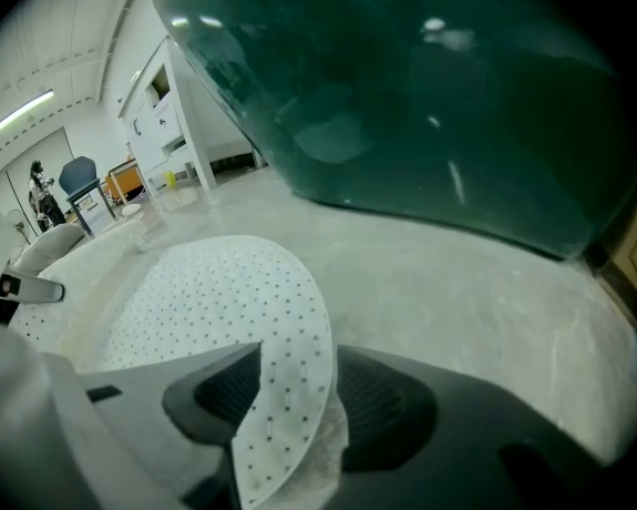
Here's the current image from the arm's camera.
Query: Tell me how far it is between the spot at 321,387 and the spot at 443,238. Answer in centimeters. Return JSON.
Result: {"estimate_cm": 26.6}
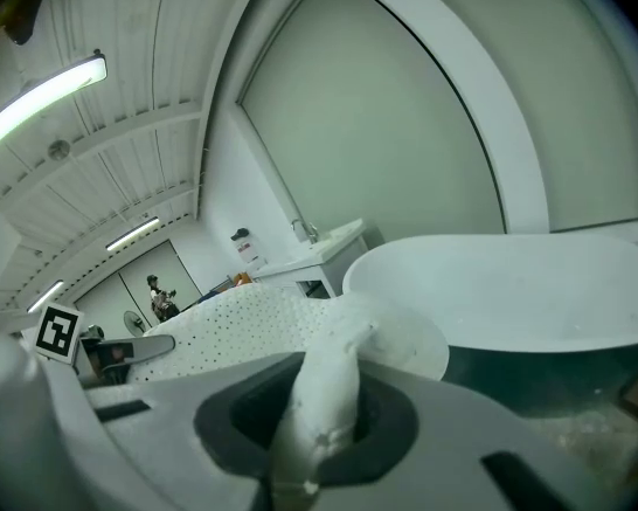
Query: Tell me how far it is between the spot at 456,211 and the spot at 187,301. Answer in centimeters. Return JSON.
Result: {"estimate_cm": 577.1}
